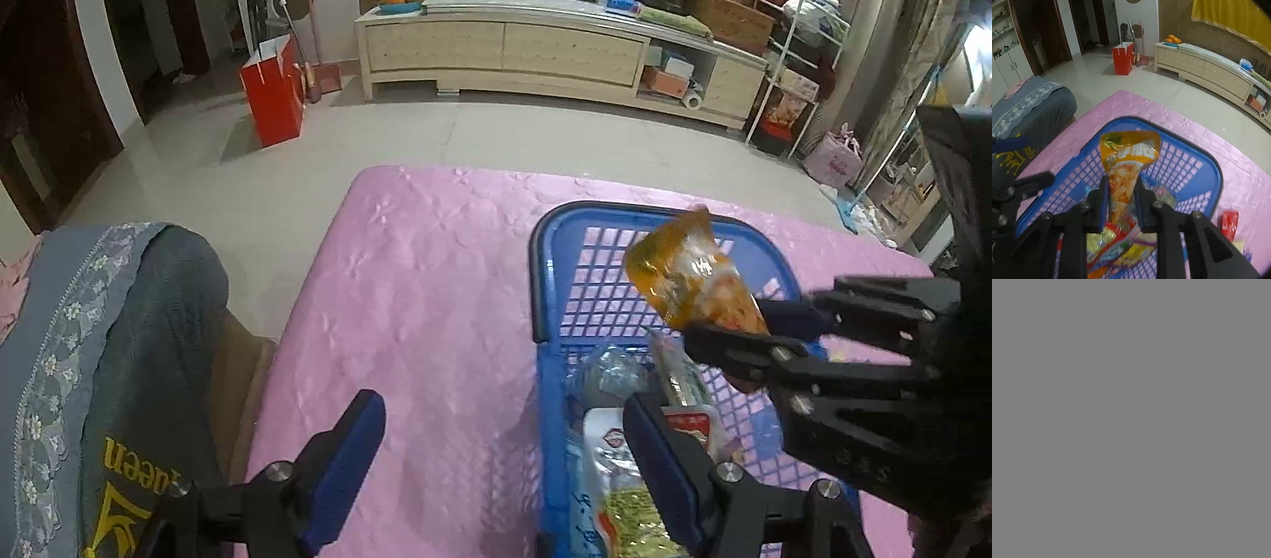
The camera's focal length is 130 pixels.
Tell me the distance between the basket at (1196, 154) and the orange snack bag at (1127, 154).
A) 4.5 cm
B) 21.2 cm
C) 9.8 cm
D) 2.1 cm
C
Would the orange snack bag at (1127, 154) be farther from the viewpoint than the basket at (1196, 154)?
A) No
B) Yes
A
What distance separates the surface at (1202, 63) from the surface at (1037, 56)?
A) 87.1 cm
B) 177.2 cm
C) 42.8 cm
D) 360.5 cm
D
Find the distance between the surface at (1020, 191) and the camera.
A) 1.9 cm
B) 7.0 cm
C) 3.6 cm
B
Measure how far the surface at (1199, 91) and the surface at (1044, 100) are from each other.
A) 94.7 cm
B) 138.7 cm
B
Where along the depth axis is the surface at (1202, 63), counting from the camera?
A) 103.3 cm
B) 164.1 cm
A
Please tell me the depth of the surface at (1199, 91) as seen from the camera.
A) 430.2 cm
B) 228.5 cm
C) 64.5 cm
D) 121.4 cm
D
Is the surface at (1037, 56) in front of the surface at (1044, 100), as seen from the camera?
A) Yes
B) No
B
